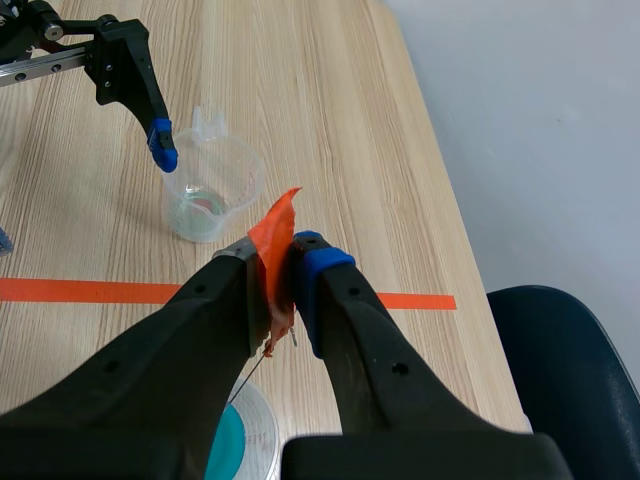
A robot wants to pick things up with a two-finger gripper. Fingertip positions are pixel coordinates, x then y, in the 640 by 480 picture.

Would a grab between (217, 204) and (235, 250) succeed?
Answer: Yes

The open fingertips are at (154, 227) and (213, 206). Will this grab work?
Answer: Yes

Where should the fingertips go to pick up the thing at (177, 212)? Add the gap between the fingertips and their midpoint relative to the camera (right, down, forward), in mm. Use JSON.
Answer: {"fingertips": [[222, 211], [234, 239]], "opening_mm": 31, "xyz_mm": [-92, -12, 372]}

